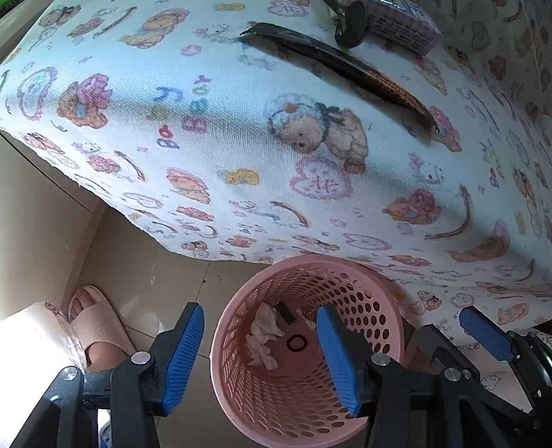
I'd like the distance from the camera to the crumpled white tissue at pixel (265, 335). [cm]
About 44.4cm
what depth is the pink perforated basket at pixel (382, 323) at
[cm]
About 31.4cm
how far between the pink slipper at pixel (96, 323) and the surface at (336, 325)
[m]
About 0.438m
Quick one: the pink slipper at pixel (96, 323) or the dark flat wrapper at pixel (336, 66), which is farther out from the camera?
The pink slipper
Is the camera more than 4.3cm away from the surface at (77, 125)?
Yep
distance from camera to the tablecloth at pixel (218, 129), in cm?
About 8.4cm
